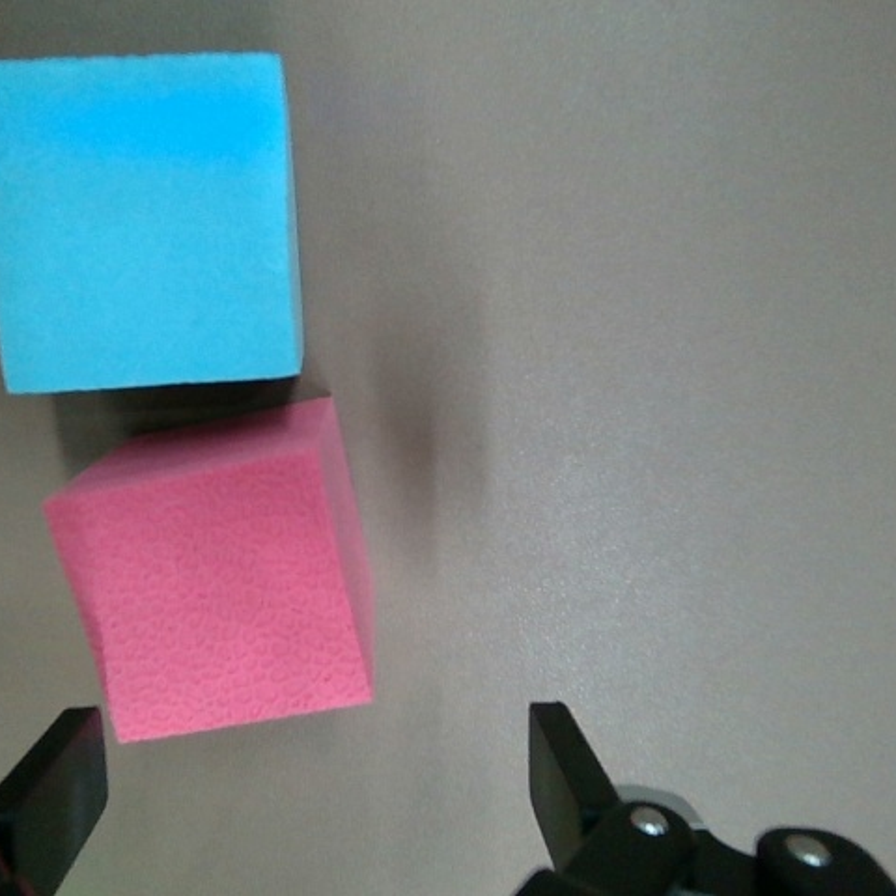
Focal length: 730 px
Q1. How far are the pincers' tips from the block at 135,196 in cm?
A1. about 11.6 cm

